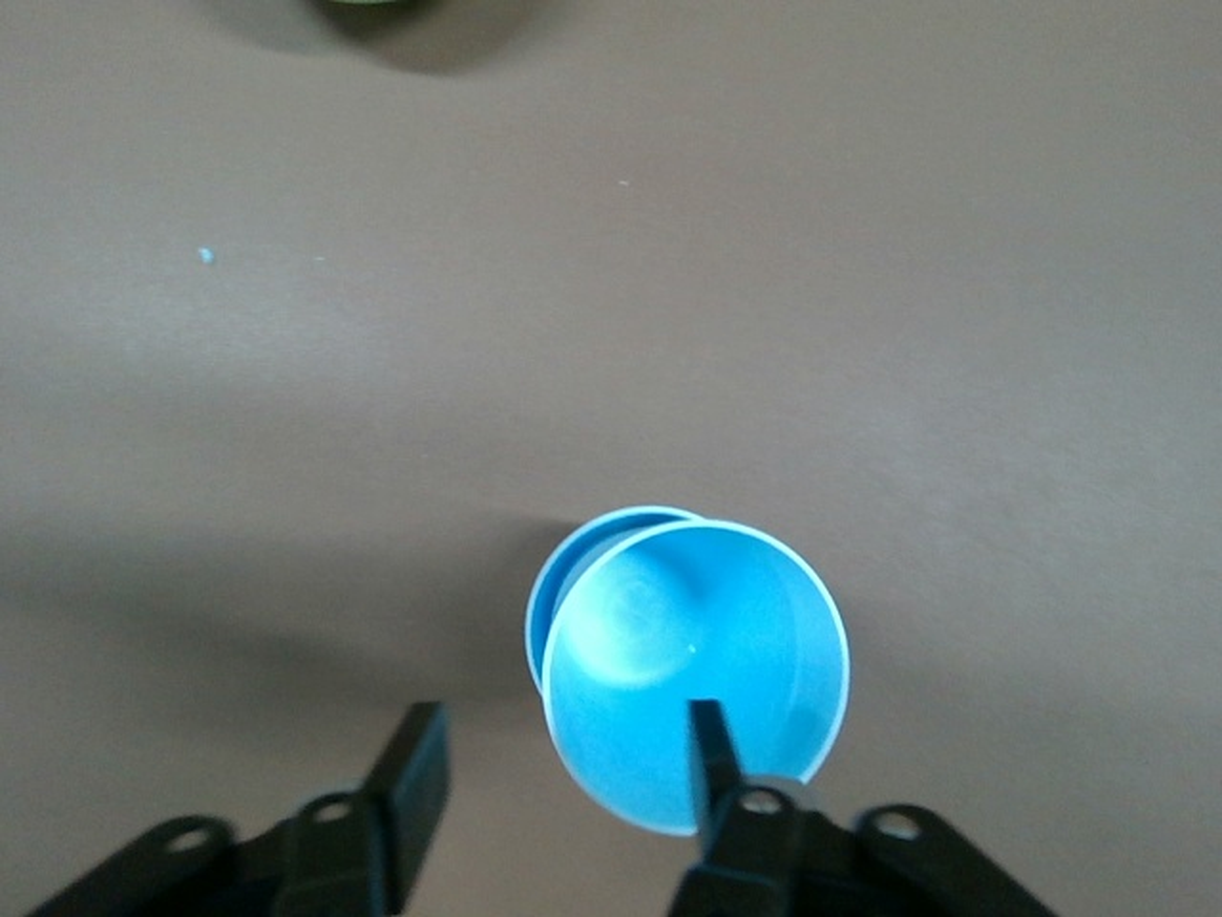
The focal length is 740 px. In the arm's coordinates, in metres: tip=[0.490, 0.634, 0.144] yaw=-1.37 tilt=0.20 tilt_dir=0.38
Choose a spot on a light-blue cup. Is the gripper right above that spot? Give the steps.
Light-blue cup: at (663, 606)
Spot straight below the gripper: (596, 644)
Gap right in the image ≈ 0.025 m
Gap up in the image ≈ 0.014 m
Image right, in the arm's axes = (cos(yaw), sin(yaw)) = (cos(-1.37), sin(-1.37)) = (0.199, -0.980)
Image up, in the arm's axes = (-sin(yaw), cos(yaw)) = (0.980, 0.199)
Move = gap right × image right + gap up × image up = 0.025 × (0.199, -0.980) + 0.014 × (0.980, 0.199) = (0.019, -0.022) m
Target = tip + move = (0.490, 0.634) + (0.019, -0.022) = (0.509, 0.612) m
Length of the move = √(0.019² + (-0.022)²) = 0.029 m
Lined up (within 0.02 m)? 0.029 ≥ 0.02, so no
